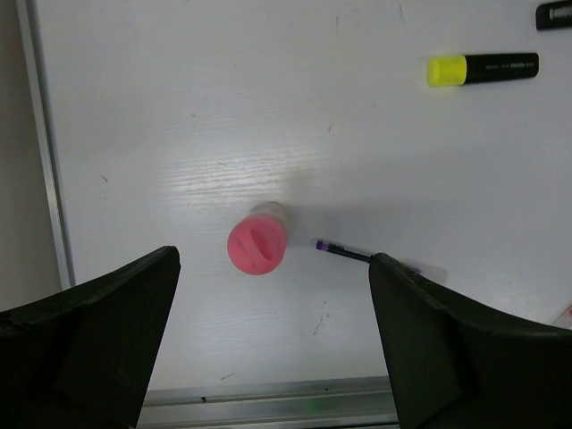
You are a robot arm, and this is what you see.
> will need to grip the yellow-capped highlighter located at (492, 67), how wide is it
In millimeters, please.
26
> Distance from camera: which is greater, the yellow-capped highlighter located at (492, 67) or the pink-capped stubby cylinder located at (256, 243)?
yellow-capped highlighter
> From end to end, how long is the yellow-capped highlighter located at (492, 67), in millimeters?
107
